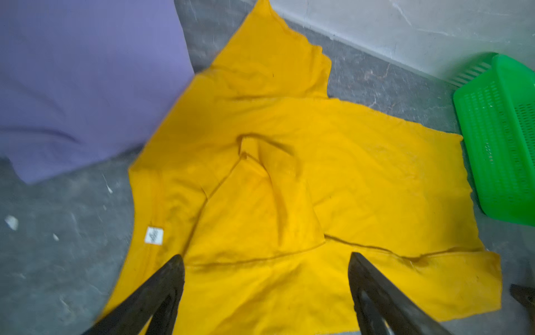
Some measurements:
Q1. Quick one: lateral offset from the jaws to the yellow t-shirt near (277, 178)?
A1. Right by 0.015 m.

Q2. What forward distance along the tool axis separates the fingertips from the yellow t-shirt near (277, 178)?
A2. 0.158 m.

